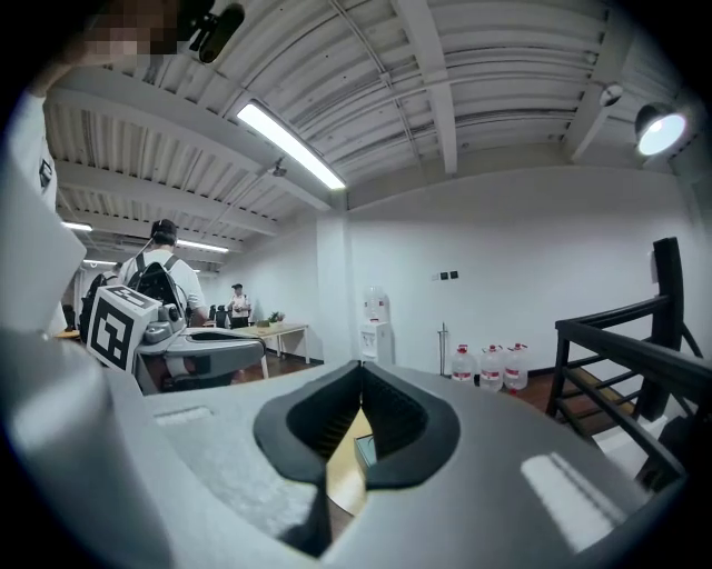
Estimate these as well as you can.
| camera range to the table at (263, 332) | 7.1 ft |
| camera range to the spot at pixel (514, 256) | 4.6 ft |
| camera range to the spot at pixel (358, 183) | 7.4 ft |
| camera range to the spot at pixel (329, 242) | 7.6 ft |
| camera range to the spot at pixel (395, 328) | 6.7 ft |
